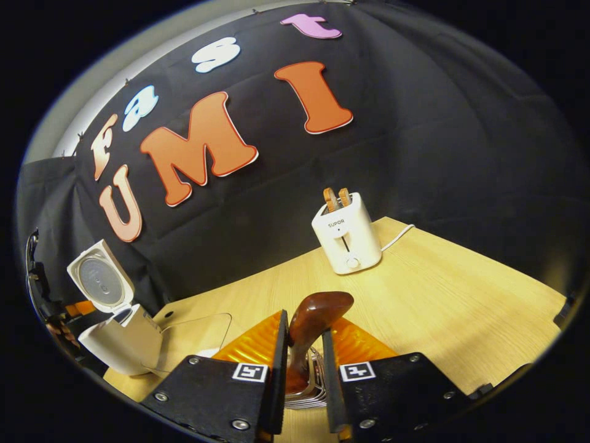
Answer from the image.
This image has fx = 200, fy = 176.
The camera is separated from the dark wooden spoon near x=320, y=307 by 3.6 in.
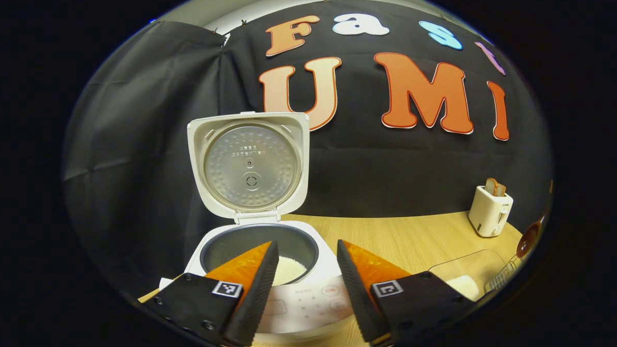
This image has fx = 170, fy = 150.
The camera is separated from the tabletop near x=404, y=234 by 18.4 in.
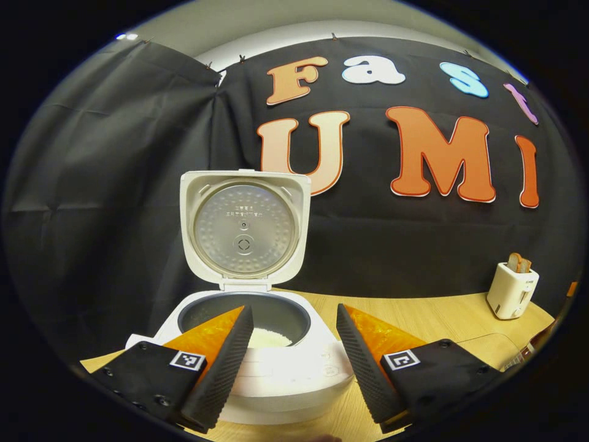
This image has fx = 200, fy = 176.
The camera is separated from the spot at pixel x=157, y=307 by 22.6 in.
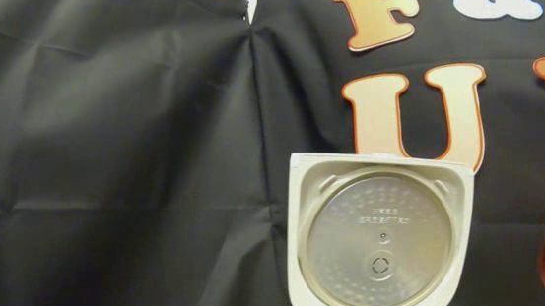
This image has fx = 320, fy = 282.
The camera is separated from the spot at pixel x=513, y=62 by 20.6 in.
